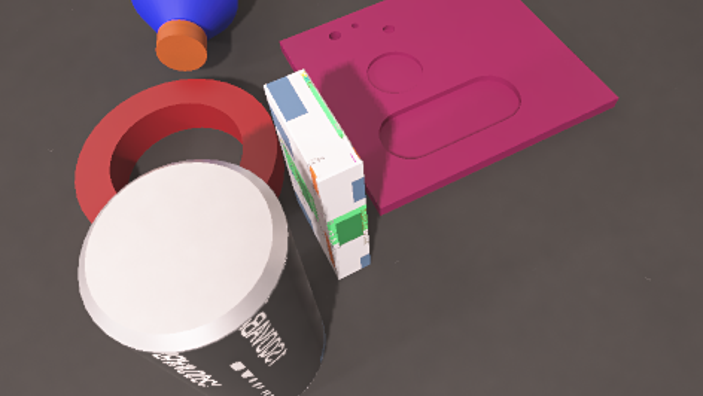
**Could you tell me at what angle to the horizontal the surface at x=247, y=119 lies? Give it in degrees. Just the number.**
0

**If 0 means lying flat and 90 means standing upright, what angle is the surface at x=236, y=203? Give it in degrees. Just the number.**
0

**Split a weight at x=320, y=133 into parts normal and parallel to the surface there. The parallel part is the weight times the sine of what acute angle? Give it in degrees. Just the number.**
0

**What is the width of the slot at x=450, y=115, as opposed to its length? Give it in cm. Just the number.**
3.7

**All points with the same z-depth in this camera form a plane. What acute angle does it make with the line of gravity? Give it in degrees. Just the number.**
60

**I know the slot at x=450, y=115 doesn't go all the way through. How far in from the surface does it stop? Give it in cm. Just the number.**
0.5

